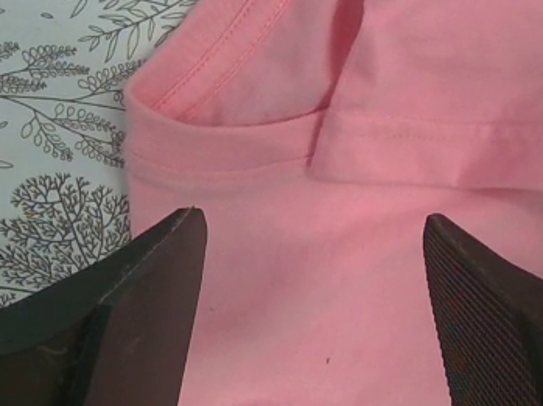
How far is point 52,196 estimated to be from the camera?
0.193m

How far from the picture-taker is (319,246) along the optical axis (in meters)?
0.214

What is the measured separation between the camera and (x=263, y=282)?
21.4 cm

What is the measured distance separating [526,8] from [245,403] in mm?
171

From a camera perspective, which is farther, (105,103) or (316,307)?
(316,307)

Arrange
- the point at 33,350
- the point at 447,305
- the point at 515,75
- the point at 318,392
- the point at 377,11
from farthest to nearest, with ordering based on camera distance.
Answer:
the point at 318,392
the point at 515,75
the point at 377,11
the point at 447,305
the point at 33,350

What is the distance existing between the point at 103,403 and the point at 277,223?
0.413ft

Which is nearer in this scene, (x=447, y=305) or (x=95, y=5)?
(x=447, y=305)

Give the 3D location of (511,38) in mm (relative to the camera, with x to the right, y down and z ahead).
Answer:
(82, -56, 200)

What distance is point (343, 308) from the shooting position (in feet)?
0.732

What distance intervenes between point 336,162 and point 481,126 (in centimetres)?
5.4

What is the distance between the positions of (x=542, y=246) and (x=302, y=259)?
95mm

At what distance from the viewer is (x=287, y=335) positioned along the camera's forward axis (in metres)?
0.222

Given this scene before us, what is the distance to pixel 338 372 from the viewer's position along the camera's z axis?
23.1 centimetres

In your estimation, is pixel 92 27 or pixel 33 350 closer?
pixel 33 350

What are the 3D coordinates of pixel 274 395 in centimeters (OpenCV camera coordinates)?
(0.2, 7.0, 22.9)

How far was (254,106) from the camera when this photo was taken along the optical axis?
195 mm

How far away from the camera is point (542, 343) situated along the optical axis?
2.82 inches

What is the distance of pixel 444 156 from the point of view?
0.211 m

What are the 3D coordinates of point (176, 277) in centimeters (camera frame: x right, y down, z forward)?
(-1.9, 1.5, 12.6)

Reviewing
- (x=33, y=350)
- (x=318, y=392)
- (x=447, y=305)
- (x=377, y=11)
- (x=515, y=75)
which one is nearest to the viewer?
(x=33, y=350)

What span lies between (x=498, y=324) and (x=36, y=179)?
0.489 ft

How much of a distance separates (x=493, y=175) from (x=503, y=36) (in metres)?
0.050
